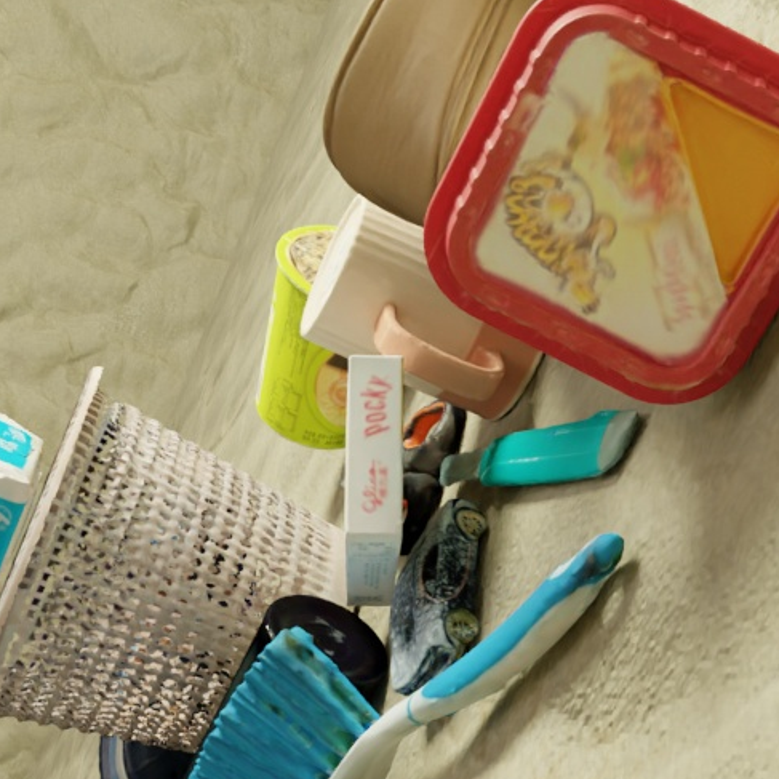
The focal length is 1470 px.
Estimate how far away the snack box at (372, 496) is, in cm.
70.8
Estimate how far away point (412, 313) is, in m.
0.672
